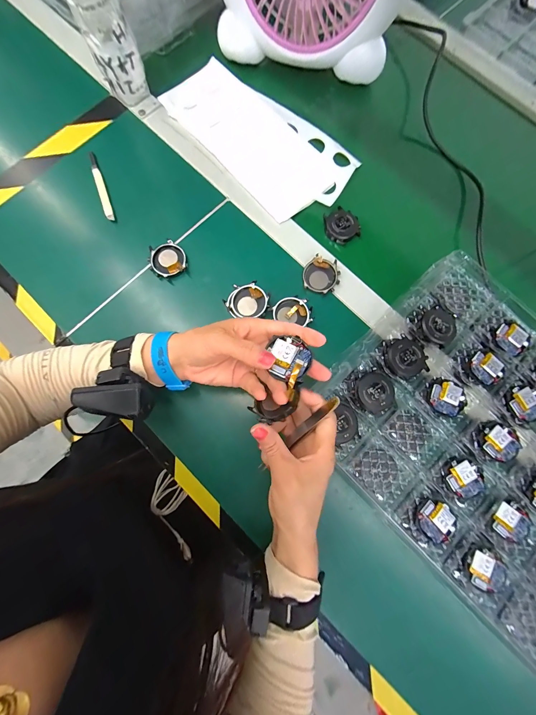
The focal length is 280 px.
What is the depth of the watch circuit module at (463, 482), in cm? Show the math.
Endpoints: (451, 460), (476, 497)
Physical size ≈ 5.0 cm
Size in pixels = √((476 - 451)² + (497 - 460)²) = 45 px
Distance from the camera = focal length · physical size / size in pixels = 280 · 5.0 / 45 = 31.1 cm
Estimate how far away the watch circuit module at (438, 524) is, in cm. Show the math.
Endpoints: (436, 501), (436, 544)
Physical size ≈ 4.7 cm
Size in pixels = 544 - 501 = 43 px
Distance from the camera = focal length · physical size / size in pixels = 280 · 4.7 / 43 = 30.6 cm
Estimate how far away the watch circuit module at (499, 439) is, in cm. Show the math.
Endpoints: (473, 442), (520, 442)
Physical size ≈ 5.4 cm
Size in pixels = 520 - 473 = 47 px
Distance from the camera = focal length · physical size / size in pixels = 280 · 5.4 / 47 = 32.2 cm
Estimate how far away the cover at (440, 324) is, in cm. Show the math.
Endpoints: (440, 306), (440, 348)
Physical size ≈ 5.0 cm
Size in pixels = 348 - 306 = 42 px
Distance from the camera = focal length · physical size / size in pixels = 280 · 5.0 / 42 = 33.3 cm
